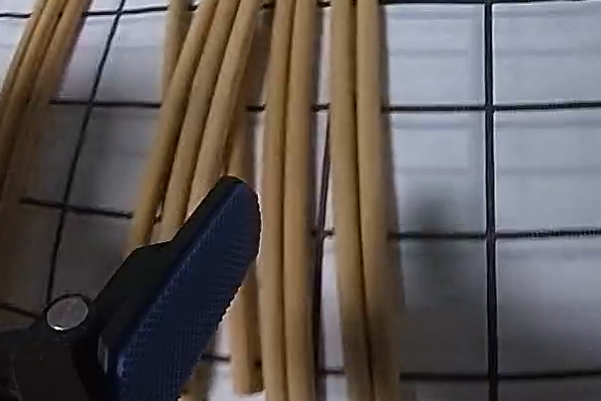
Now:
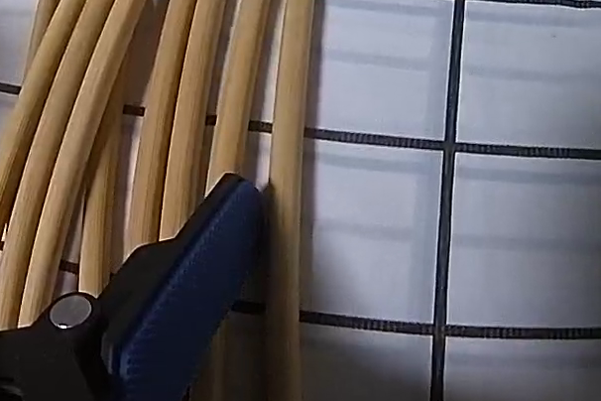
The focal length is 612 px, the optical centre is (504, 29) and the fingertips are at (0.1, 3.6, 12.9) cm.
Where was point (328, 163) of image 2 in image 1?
[403, 128]
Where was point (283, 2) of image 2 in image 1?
[357, 19]
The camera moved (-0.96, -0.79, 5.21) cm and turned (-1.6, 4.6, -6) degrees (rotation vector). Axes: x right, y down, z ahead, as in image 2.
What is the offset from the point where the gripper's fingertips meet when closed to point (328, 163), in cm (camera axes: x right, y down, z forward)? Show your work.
In image 1: (403, 128)
Lens distortion: small
Corrected for the turn = (403, 128) rotated by (1.6, -4.6, 6) degrees = (343, 98)
Disparity in y = 98 − 163 = -65 px
Pixels from centre = 98 − 29 = 69 px
Depth = (focal length × move down − pixels from centre × move ahead) ÷ disparity = (612 × (-0.79) − 69 × 5.21) ÷ (-65) = (-483.48 − 359.49) ÷ (-65) = -842.97 ÷ (-65) = 13.0 cm
Right of the camera ≈ -3.9 cm
Down from the camera ≈ 3.0 cm
From the fingertips = (right, down, depth) − fingertips = (-3.9, 3.0, 13.0) − (0.1, 3.6, 12.9) = (-4.0, -0.6, 0.1) cm
Between the fingers? maybe
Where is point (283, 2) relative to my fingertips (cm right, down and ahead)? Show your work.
In image 1: (357, 19)
Lens distortion: too large to triangulate
Estimated depth ≈ 14.1 cm
Right of the camera ≈ -5.3 cm
Down from the camera ≈ -0.7 cm
From the fingertips = (right, down, depth) − fingertips = (-5.3, -0.7, 14.1) − (0.1, 3.6, 12.9) = (-5.4, -4.3, 1.2) cm
Between the fingers? no
